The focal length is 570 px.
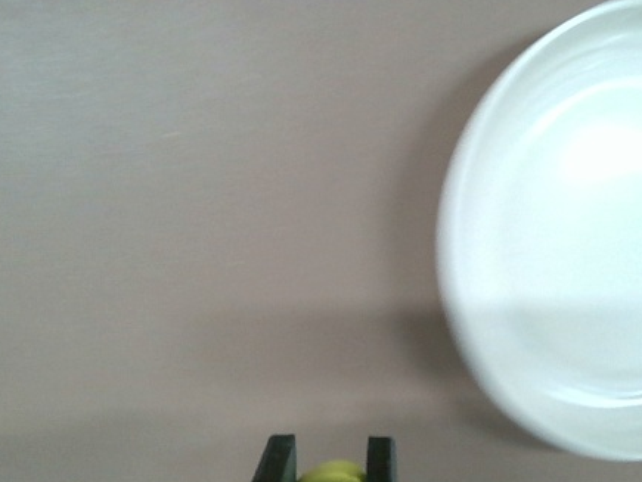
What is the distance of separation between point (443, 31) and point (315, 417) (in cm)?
17.6

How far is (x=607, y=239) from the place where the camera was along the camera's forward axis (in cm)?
24.9

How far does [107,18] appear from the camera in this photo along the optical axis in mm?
233

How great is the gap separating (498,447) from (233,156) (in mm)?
177

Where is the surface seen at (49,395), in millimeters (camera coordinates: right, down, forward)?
(-111, 64, 241)

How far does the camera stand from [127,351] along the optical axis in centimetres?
24.2

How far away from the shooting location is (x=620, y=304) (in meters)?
0.251

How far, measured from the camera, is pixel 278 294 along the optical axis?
24.5 cm

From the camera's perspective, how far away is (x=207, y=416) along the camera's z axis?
9.70 inches

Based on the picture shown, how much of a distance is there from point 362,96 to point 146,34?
0.089 m

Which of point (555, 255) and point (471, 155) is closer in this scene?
point (471, 155)

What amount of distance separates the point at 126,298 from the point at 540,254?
17.8 cm

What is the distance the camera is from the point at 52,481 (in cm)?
24.4

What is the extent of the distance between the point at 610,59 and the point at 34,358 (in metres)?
0.272

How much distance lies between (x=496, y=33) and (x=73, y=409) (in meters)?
0.239

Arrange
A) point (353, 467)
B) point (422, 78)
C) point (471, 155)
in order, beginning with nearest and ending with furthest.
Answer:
1. point (353, 467)
2. point (471, 155)
3. point (422, 78)

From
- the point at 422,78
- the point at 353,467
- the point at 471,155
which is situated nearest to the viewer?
the point at 353,467

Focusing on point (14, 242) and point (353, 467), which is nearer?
point (353, 467)

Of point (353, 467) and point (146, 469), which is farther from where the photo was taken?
point (146, 469)

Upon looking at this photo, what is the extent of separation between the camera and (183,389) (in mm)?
245

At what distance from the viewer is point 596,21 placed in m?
0.223

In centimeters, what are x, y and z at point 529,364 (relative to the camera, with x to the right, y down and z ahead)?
(9.3, 5.5, 24.6)

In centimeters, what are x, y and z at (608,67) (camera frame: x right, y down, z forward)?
(12.5, -7.6, 23.9)
